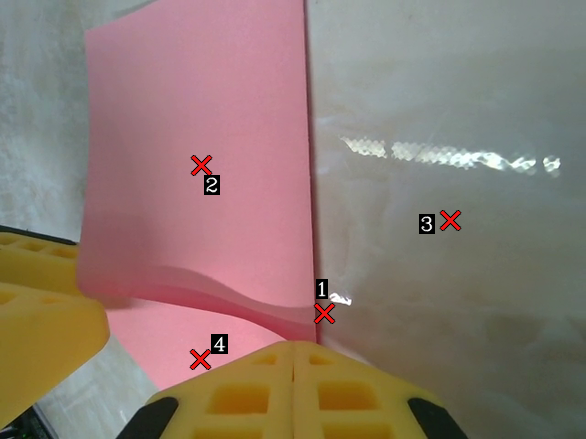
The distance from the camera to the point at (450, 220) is 75mm.
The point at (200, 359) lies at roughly 133mm from the camera.
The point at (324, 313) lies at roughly 101mm from the camera.
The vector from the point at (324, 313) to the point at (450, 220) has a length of 44mm.
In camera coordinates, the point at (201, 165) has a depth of 116mm.
